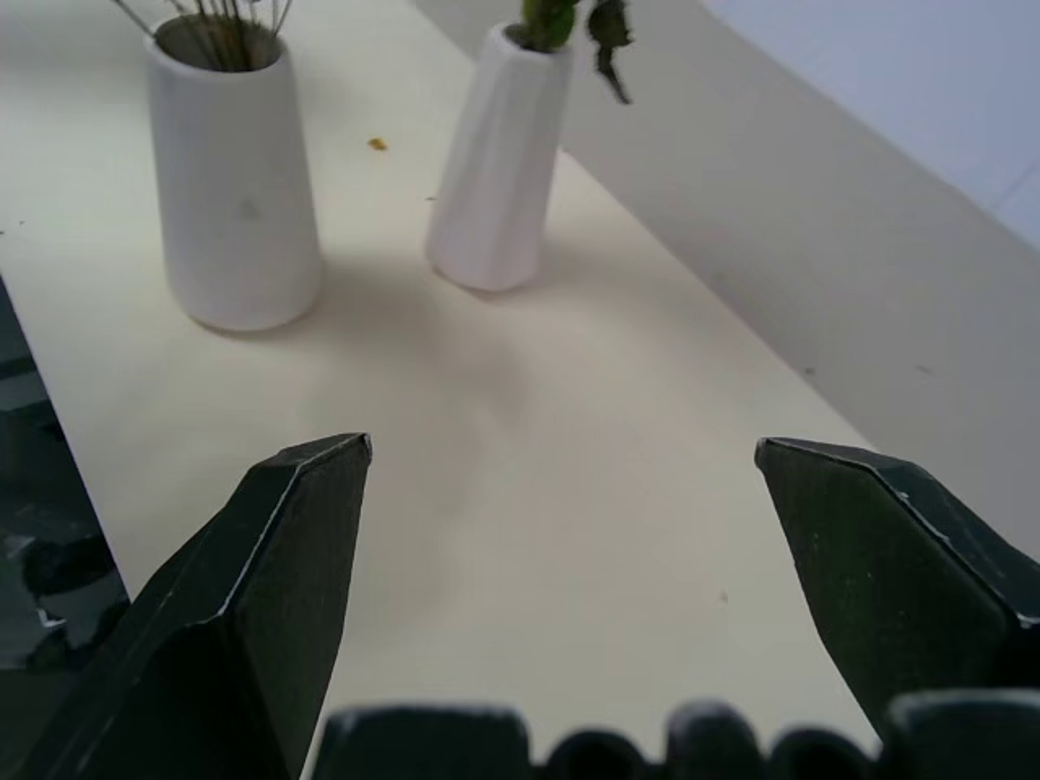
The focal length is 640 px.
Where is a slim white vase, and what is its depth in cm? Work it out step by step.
Location: (498, 158)
Edge pixels: (475, 288), (523, 47)
Size in the image = √((523 - 475)² + (288 - 47)²) = 246 px
Physical size ≈ 14.6 cm
Distance from the camera = focal length × physical size / size in the image = 640 × 14.6 / 246 = 38.0 cm
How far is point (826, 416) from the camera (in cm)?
44.4
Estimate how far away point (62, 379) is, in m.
0.31
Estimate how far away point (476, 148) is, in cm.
35.1
